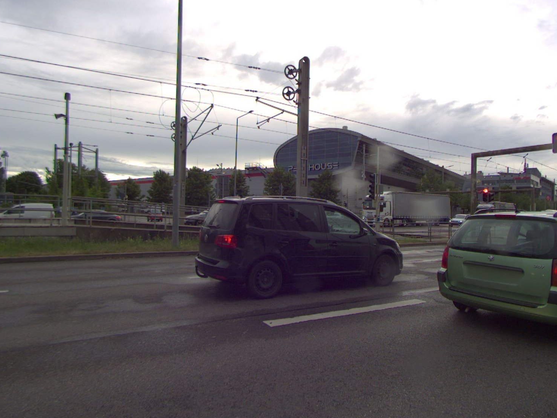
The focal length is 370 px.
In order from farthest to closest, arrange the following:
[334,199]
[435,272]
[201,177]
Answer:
[201,177], [334,199], [435,272]

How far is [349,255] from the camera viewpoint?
6.91 metres

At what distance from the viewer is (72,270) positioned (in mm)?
7842

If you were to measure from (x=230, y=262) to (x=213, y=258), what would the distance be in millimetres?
260

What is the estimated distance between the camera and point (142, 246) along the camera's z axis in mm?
10903

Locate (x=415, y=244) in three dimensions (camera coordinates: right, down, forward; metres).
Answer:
(5.83, 1.43, 15.79)

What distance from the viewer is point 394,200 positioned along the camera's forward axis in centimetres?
4368

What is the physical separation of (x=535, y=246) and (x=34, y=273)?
866 cm

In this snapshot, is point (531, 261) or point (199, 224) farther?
point (199, 224)

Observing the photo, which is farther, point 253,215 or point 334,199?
point 334,199

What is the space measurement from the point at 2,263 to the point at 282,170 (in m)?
63.0

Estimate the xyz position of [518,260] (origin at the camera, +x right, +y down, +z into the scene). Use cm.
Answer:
(283, 58, 437)

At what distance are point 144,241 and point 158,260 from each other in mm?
2696

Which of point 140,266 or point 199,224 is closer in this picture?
point 199,224

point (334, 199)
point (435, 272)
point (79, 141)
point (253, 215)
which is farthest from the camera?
point (334, 199)

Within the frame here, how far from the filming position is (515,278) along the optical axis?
14.3 feet

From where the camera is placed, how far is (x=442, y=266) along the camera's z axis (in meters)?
5.24

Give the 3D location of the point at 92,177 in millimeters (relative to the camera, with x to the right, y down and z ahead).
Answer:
(-25581, -4217, 50938)

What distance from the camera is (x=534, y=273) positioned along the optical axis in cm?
421

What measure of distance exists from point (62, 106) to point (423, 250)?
13.0 metres

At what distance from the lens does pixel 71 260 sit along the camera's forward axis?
9.21m

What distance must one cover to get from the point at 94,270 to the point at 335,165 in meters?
68.1

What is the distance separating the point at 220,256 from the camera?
5670 millimetres
